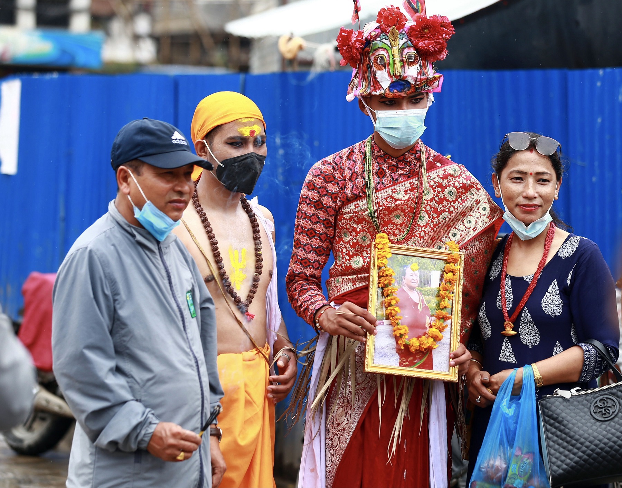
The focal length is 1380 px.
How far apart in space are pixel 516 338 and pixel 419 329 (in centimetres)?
47

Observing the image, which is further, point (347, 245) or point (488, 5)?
point (488, 5)

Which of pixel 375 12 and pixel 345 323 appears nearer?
pixel 345 323

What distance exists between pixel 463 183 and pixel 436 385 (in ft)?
3.31

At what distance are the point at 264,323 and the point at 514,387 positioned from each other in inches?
55.2

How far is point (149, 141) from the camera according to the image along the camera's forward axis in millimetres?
5242

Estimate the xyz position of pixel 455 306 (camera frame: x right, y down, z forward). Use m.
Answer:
(0.66, 0.29, 6.33)

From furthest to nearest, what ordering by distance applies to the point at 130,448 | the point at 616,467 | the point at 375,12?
the point at 375,12 → the point at 616,467 → the point at 130,448

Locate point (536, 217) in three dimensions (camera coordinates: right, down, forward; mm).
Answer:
(1067, -126, 6508)

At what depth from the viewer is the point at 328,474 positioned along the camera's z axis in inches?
261

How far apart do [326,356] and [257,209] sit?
40.4 inches

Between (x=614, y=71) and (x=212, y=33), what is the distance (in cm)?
3300

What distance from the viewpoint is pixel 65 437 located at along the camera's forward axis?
14.4 m

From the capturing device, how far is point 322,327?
6.45 metres

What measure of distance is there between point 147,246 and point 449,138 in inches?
223

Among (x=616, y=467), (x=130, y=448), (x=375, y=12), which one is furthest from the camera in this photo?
(x=375, y=12)

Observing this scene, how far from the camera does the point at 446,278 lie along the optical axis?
20.8ft

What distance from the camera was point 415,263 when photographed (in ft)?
20.9

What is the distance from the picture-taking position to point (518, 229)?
6.59m

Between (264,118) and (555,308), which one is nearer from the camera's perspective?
(555,308)

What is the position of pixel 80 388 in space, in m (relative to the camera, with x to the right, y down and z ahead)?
(-0.79, 0.50, 4.72)

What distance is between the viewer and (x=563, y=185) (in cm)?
1015

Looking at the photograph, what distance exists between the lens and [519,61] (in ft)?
35.8
